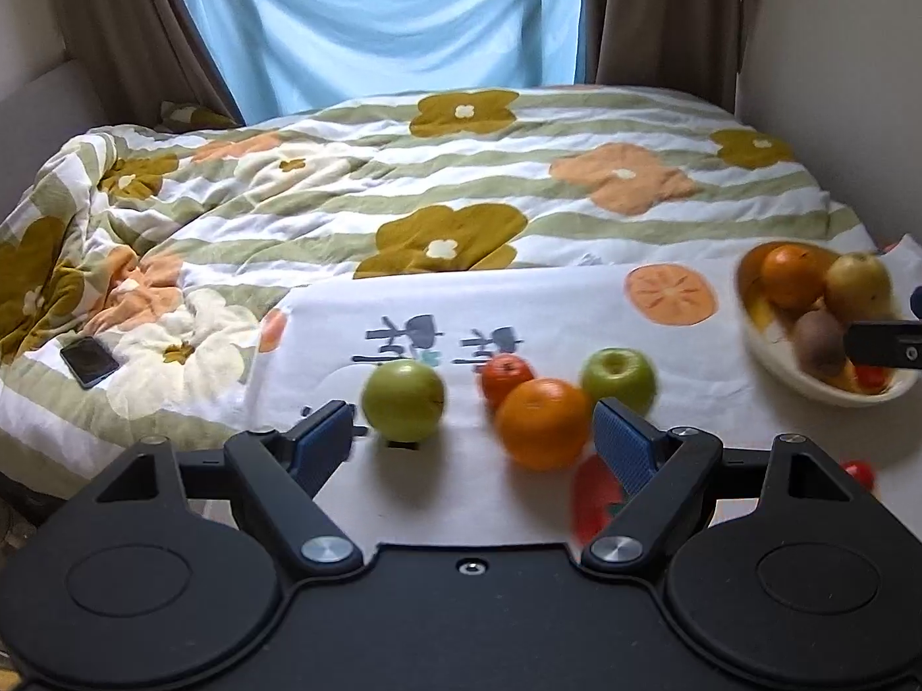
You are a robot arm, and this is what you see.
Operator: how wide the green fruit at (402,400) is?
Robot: roughly 0.051 m
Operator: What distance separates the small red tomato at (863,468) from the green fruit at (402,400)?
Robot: roughly 0.316 m
